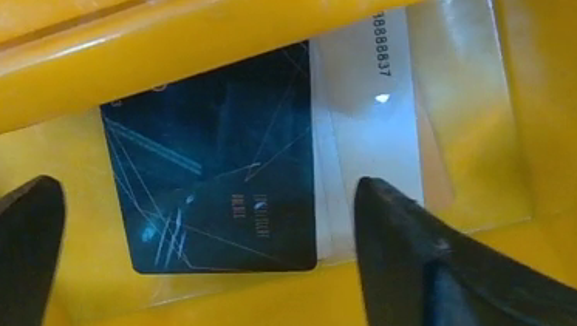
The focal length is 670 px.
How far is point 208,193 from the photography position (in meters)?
0.186

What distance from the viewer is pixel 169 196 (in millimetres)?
187

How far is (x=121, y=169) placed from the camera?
182 mm

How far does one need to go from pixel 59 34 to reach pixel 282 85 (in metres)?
0.088

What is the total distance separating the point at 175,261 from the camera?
0.199 meters

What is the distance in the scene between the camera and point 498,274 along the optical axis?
0.093 m

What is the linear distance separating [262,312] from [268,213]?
1.23 inches

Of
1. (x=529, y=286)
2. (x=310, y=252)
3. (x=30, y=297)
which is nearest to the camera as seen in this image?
(x=529, y=286)

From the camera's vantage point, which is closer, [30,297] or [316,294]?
[30,297]

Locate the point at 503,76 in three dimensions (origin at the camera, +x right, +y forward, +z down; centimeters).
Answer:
(5.4, 17.2, -2.2)

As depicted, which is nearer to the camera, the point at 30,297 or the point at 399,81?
the point at 30,297

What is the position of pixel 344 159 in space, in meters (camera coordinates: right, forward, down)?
(0.015, 0.185, -0.001)

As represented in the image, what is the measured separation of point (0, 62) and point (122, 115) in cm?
8.6

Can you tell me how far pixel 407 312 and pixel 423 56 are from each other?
0.267 ft

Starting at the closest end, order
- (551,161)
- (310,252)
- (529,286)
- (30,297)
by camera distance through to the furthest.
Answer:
(529,286) < (30,297) < (551,161) < (310,252)

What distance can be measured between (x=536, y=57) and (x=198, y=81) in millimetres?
79

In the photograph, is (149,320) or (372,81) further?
(149,320)

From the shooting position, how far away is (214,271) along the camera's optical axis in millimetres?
201

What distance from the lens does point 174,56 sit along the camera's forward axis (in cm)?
8.7

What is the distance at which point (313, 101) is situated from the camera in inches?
6.90

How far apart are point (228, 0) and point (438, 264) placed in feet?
0.150

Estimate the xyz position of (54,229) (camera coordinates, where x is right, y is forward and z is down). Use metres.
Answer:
(-0.050, 0.141, 0.014)

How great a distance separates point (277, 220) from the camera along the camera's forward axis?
19.2 centimetres
